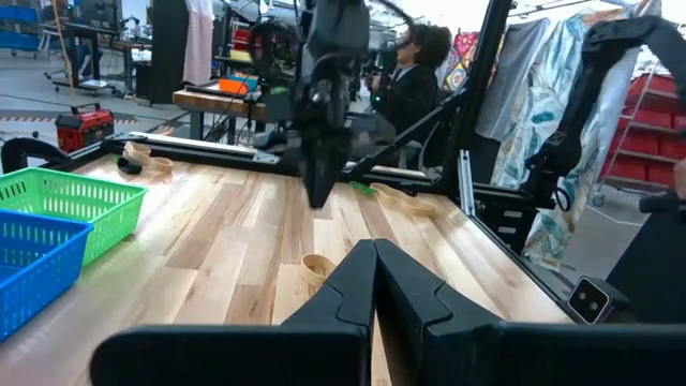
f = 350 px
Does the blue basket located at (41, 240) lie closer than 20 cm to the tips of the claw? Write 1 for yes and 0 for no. 0
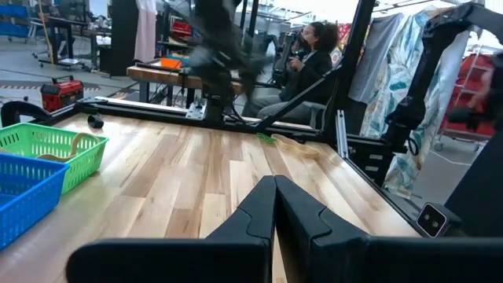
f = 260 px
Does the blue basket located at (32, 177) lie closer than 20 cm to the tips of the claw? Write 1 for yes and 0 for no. 0
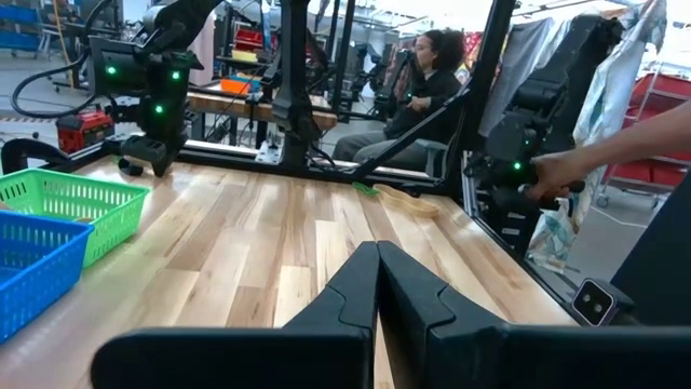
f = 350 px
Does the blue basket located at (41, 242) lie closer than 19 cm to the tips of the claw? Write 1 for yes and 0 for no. 0
